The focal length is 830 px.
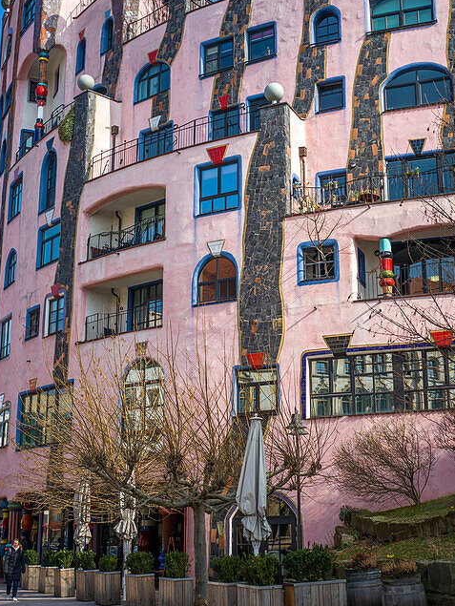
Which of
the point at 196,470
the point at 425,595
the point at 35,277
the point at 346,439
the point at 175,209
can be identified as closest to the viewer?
the point at 425,595

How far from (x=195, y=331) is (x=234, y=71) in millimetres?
10638

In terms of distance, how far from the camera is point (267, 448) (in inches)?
963

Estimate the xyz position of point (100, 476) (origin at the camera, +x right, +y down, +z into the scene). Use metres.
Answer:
(-2.79, 3.83, 18.74)

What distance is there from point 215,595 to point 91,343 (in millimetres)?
17914

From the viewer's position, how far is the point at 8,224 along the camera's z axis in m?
42.3

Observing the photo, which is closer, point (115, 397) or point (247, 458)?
point (247, 458)

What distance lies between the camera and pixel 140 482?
20.4m

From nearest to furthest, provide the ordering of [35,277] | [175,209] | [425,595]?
1. [425,595]
2. [175,209]
3. [35,277]

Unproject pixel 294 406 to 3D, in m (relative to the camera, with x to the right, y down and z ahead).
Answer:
(2.04, 3.14, 25.34)

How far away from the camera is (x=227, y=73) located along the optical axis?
105ft

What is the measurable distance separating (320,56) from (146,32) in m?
9.07

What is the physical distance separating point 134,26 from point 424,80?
14870 mm

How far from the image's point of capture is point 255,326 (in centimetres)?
2660

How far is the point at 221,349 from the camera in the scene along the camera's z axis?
27056 mm

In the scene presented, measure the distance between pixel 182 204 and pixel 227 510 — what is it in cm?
1071

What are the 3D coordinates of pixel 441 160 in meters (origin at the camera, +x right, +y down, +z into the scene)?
(6.93, -4.62, 26.46)

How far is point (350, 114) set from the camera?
28.6 metres

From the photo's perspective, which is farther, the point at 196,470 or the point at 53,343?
the point at 53,343

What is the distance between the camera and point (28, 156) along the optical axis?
40625 mm

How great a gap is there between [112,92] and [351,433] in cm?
1979

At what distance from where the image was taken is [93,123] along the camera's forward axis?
34.9m
